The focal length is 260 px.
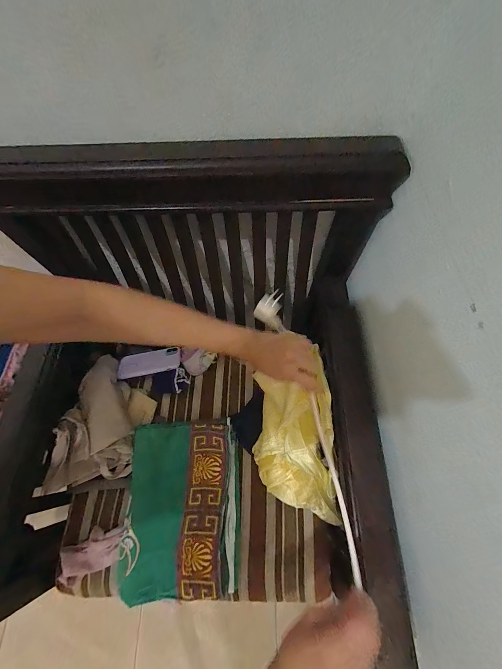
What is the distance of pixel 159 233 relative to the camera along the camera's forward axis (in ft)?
1.556

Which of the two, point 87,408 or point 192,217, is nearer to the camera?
point 192,217

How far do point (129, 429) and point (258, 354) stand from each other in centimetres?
37.9

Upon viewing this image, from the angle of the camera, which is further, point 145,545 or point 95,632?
point 95,632

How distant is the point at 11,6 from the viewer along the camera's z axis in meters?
0.206

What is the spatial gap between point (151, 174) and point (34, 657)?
1405 mm

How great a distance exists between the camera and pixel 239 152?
1.139ft

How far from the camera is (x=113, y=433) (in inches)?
21.28

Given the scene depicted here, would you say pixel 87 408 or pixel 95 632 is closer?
pixel 87 408

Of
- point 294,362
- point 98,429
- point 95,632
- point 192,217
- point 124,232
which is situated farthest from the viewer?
point 95,632

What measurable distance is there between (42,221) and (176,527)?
59.8cm

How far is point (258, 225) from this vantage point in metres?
0.430

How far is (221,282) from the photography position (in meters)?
0.587

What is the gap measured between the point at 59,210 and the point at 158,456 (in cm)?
49.0

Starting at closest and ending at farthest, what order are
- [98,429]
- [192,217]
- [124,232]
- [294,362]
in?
[294,362]
[192,217]
[124,232]
[98,429]

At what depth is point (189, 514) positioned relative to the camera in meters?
0.526

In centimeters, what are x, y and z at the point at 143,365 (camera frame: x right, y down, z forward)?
(-26.4, 7.7, 65.1)

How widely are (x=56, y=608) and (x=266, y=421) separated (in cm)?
109.3

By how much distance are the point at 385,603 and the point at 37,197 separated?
74.2 centimetres

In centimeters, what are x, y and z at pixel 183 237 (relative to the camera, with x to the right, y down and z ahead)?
(-12.4, -17.8, 48.6)

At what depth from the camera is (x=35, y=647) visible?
2.740 feet

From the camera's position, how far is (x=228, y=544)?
499 millimetres

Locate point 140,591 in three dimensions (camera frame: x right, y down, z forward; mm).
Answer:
(-196, 455, 469)
